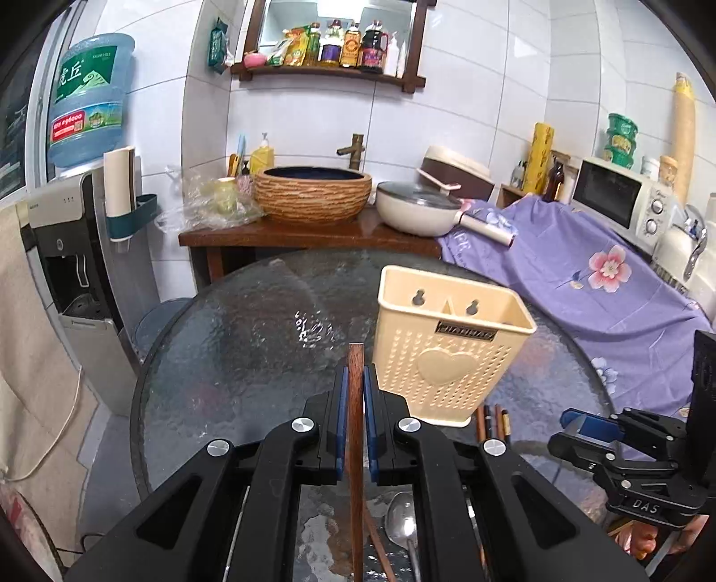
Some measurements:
The direct distance between the basin at [313, 193] and the pan at [416, 210] works out to 30 cm.
Looking through the camera, the purple cloth at [581, 277] is about 67 cm away.
Out of the cream utensil holder at [448, 353] and point [314, 141], the one further from the camera is point [314, 141].
The distance of the purple cloth at [581, 277] from the brown wooden chopstick at [355, 430] is about 92 cm.
The distance from the camera to the basin at [313, 193] is 70 cm.
By my estimate, the pan at [416, 210] is 75 cm from the camera.
